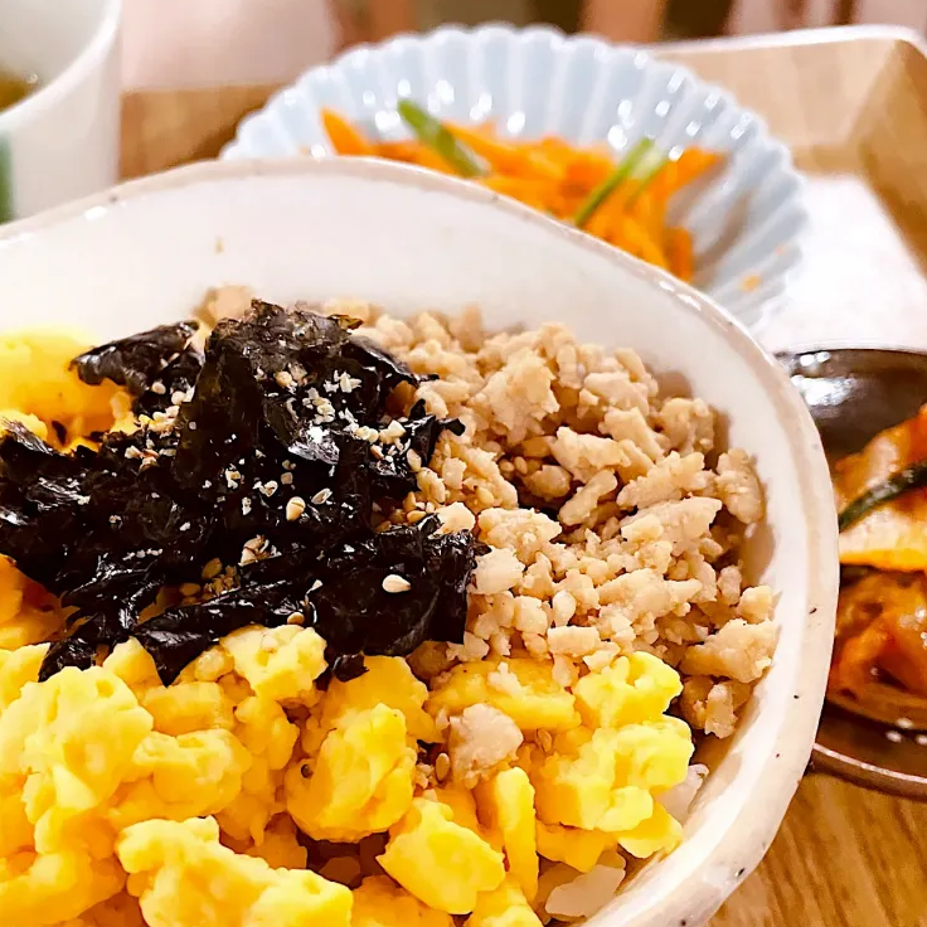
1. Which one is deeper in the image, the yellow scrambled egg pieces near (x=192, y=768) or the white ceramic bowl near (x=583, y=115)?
the white ceramic bowl
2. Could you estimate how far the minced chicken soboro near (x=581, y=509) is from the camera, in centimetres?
That's 22.6 cm.
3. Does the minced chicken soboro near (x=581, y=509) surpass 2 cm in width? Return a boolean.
true
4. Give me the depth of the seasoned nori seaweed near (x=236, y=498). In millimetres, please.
Roughly 216 mm from the viewpoint.
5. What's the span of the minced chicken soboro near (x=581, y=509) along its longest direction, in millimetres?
Best guess, 81 mm.
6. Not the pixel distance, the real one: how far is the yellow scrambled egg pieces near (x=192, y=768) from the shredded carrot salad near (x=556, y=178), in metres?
About 0.182 m apart.
